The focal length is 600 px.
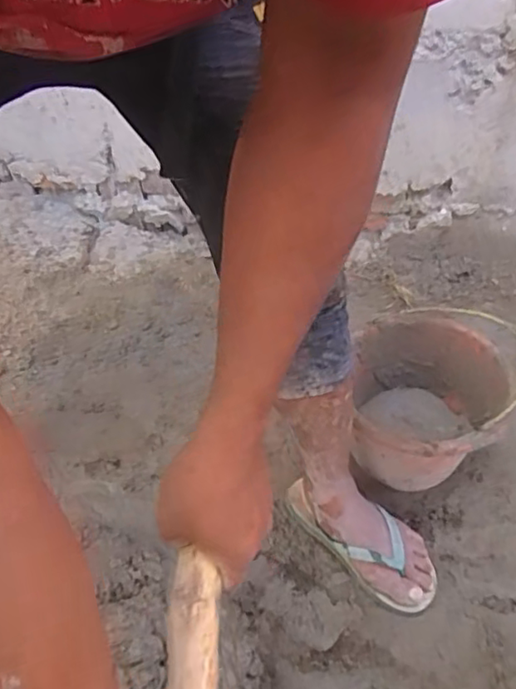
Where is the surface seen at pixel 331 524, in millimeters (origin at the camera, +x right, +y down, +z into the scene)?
(109, 266, 892)

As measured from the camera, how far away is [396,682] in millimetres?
772

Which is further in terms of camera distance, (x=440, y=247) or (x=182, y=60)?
(x=440, y=247)

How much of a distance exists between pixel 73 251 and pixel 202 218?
2.740 ft

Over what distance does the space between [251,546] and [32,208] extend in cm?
124.6

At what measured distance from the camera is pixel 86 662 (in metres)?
0.324

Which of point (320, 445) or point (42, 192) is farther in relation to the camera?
point (42, 192)

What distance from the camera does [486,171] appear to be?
4.148 feet

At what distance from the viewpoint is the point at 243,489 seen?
408mm

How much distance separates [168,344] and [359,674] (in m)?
0.688

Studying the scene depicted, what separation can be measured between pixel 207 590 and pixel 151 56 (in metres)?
0.443

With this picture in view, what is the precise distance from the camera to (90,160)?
4.464 ft

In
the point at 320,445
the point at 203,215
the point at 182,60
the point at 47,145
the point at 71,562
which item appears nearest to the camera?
the point at 71,562

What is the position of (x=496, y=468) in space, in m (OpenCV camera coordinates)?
(0.414, 0.214, 1.044)

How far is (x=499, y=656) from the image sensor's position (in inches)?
30.93

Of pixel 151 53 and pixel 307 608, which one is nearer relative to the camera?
pixel 151 53

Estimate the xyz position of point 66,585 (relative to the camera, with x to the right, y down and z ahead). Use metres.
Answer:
(-0.102, 0.128, 0.322)

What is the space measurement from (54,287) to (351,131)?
111.0cm

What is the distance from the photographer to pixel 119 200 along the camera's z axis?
1419mm

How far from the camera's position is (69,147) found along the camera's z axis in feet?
4.411

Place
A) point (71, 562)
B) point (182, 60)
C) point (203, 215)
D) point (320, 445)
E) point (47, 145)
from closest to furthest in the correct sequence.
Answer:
point (71, 562), point (182, 60), point (203, 215), point (320, 445), point (47, 145)

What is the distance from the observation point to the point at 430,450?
2.742ft

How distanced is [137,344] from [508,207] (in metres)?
0.840
